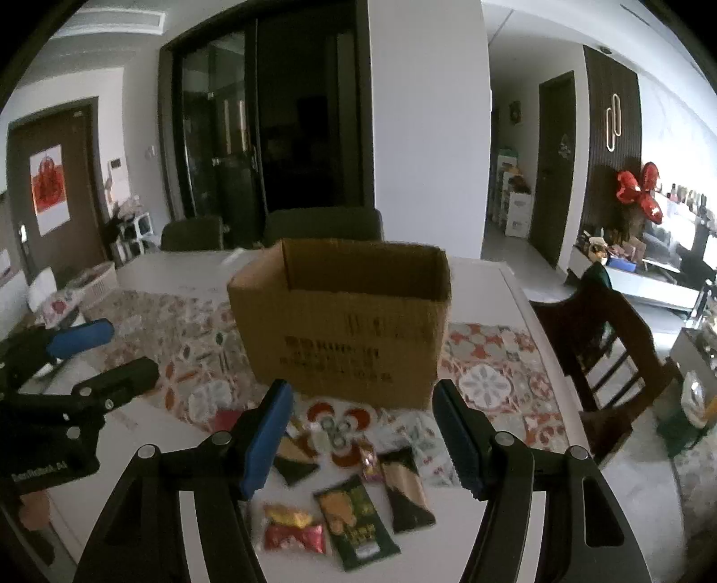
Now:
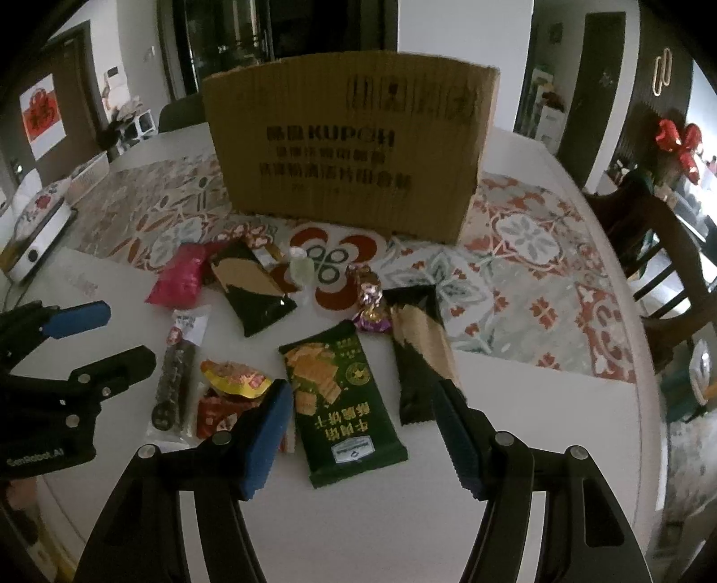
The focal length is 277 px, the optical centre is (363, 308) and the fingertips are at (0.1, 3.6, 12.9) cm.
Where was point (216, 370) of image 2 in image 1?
[274, 509]
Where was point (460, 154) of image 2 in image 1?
[424, 361]
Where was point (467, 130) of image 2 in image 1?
[428, 346]
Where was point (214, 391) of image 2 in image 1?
[275, 522]
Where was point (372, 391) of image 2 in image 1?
[375, 518]
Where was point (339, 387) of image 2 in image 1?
[355, 517]
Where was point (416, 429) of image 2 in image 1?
[404, 534]
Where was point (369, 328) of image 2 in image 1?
[370, 479]
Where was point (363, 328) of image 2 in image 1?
[366, 479]
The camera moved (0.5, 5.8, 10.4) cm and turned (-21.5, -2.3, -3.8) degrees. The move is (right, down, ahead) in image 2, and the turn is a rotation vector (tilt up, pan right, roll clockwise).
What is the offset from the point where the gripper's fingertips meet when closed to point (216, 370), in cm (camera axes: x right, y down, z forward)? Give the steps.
In image 1: (274, 509)
Lens distortion: too large to triangulate
Depth ≈ 13.9 cm
Right of the camera ≈ -8.3 cm
Down from the camera ≈ 3.5 cm
From the fingertips = (right, down, depth) − fingertips = (-8.3, 3.5, 13.9) − (0.1, 3.6, 12.9) = (-8.4, -0.1, 1.0) cm
Between the fingers? no
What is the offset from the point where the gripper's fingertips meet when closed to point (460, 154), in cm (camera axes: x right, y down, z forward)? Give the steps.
In image 1: (424, 361)
Lens distortion: too large to triangulate
Depth ≈ 15.2 cm
Right of the camera ≈ 6.4 cm
Down from the camera ≈ -10.1 cm
From the fingertips = (right, down, depth) − fingertips = (6.4, -10.1, 15.2) − (0.1, 3.6, 12.9) = (6.3, -13.7, 2.3) cm
Between the fingers? no
